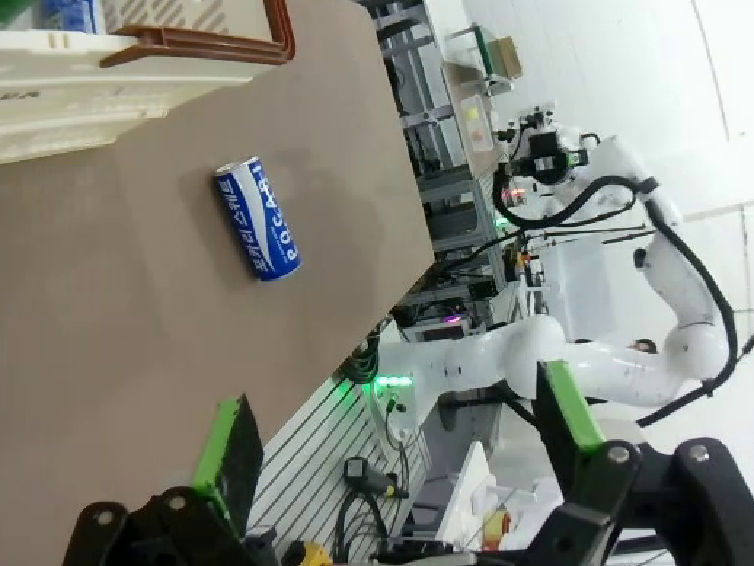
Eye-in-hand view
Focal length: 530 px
Would you mind estimating how wide the blue can @ 255,214 is?
Answer:
5.2 centimetres wide.
Let me know the length of the blue can @ 255,214.
Answer:
Looks like 13.5 centimetres.
What's the camera depth reading for the blue can @ 255,214?
Answer:
Roughly 54.5 centimetres.
